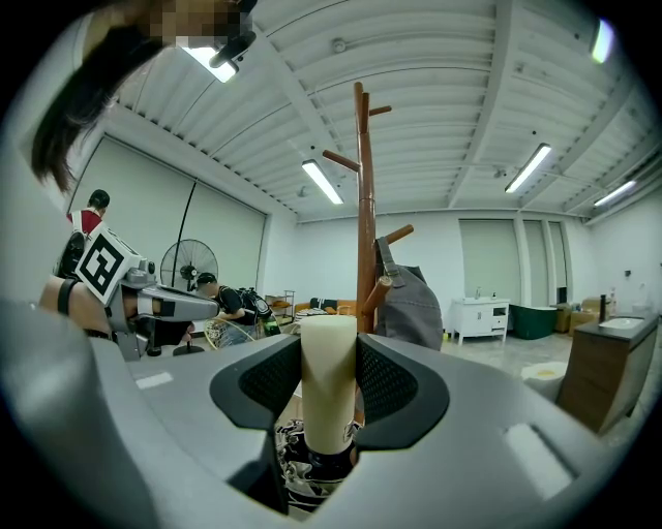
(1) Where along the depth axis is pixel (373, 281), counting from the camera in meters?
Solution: Around 0.26 m.
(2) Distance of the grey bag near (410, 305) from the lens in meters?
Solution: Around 0.20 m.
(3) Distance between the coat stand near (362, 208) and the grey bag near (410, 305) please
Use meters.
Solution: Around 0.19 m.
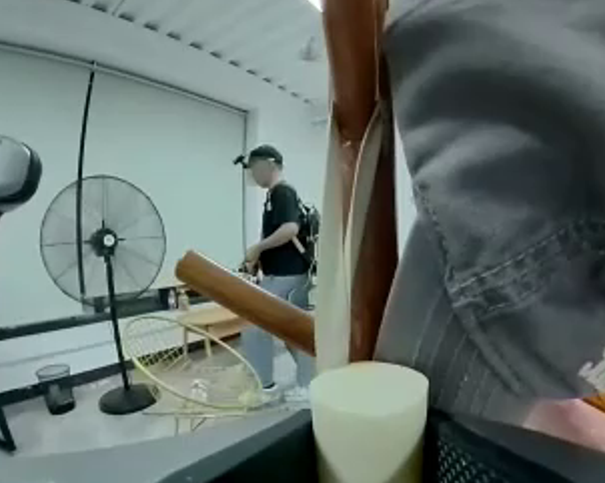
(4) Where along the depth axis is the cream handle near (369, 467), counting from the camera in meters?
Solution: Around 0.08 m.
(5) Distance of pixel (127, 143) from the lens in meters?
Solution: Around 2.64 m.
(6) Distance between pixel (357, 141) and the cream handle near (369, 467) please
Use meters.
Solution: Around 0.12 m.
